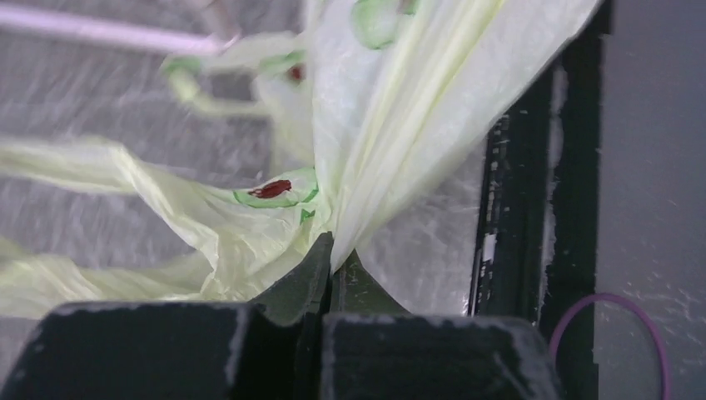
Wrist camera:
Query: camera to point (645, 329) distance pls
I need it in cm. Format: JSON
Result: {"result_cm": 36.6}
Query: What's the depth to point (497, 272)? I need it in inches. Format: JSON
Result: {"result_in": 15.2}
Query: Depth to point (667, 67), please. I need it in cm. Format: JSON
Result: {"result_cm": 41.8}
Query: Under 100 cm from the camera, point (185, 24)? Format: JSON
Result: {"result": true}
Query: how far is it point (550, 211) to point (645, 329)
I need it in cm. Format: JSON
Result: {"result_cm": 15.0}
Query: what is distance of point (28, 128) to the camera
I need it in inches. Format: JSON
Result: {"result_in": 17.8}
